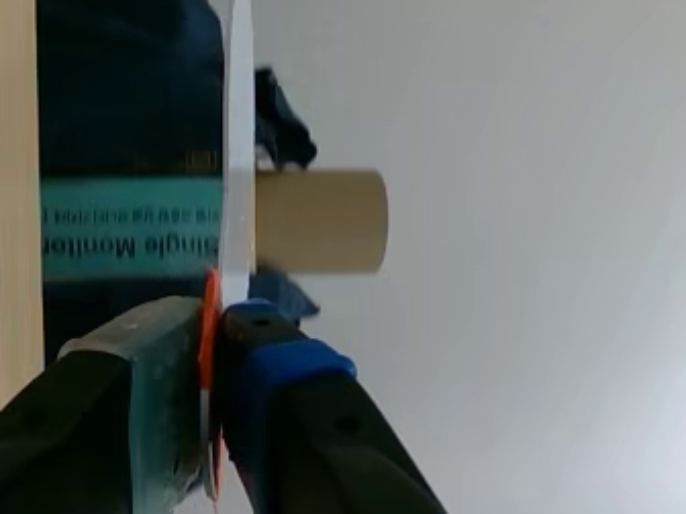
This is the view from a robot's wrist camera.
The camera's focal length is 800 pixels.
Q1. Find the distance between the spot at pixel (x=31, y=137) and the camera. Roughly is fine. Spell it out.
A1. Forty-four centimetres.

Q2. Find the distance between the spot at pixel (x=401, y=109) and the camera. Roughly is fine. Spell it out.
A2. One hundred one centimetres.

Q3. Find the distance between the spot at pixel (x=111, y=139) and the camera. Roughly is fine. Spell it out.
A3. Fifty centimetres.

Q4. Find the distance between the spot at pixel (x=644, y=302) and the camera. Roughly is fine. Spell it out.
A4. One hundred twenty-five centimetres.

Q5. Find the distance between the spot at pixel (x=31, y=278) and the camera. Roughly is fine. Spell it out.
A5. Forty-three centimetres.

